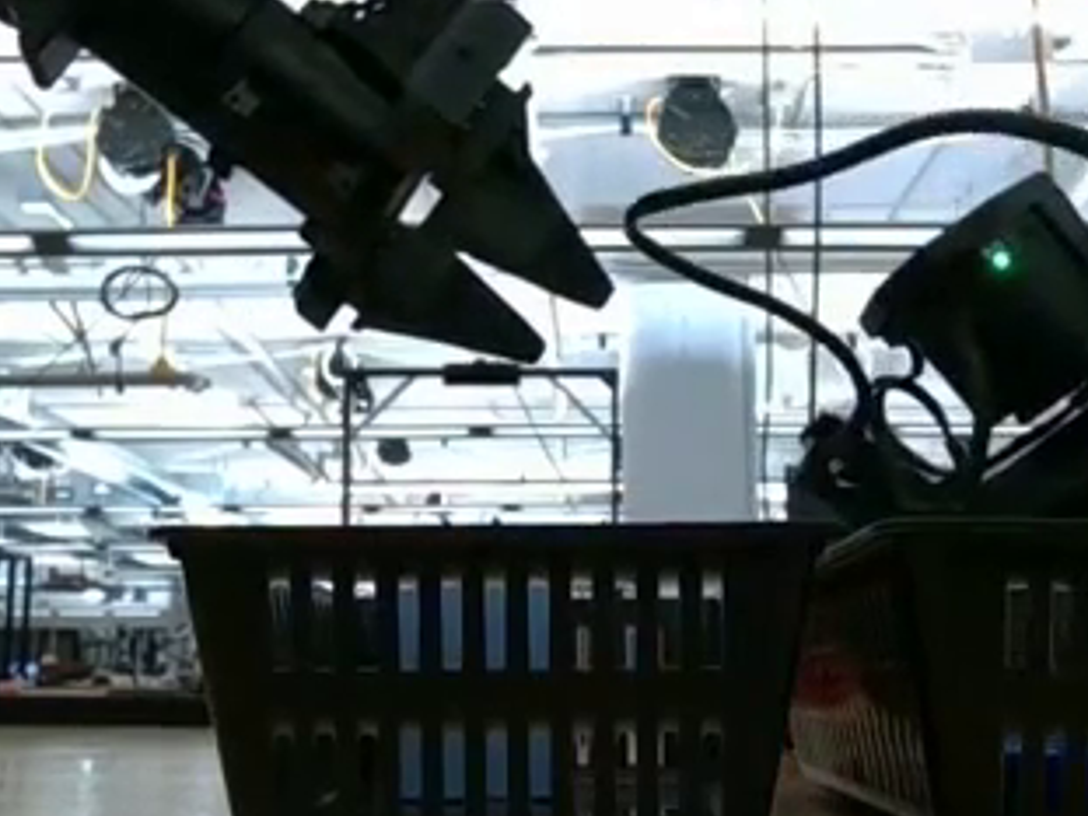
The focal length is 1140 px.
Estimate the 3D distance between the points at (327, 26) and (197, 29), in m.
0.047
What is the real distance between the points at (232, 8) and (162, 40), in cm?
2.6
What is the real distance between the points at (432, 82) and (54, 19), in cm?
14.3
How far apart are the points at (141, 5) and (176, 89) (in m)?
0.027
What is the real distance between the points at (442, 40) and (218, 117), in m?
0.098
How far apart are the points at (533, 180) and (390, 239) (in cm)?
9.4
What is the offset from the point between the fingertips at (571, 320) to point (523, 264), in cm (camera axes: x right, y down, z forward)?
-1.7, -0.9, -5.1
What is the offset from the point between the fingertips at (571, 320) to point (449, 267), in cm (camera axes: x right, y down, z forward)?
-5.1, -2.6, 2.3
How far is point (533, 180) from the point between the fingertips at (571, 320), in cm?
6.7
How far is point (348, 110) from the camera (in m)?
0.398
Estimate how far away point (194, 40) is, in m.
0.385
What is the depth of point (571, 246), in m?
0.411
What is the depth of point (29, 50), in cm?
38.0
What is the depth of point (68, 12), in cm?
38.4
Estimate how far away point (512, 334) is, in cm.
47.7
